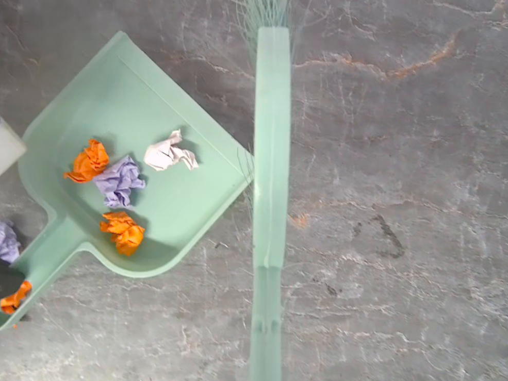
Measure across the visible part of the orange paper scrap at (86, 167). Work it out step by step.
True size ≈ 3.5 cm
Opposite edges: (76, 182), (103, 146)
Size in the image = √((103 - 76)² + (182 - 146)²) = 45 px
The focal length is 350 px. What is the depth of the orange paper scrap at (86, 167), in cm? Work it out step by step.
Depth = focal length × true size / size in the image = 350 × 3.5 / 45 = 27.2 cm
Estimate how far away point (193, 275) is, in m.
0.307
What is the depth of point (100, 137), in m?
0.291
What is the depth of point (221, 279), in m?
0.308
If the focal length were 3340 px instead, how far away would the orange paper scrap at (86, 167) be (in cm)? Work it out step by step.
Depth = focal length × true size / size in the image = 3340 × 3.5 / 45 = 259.8 cm
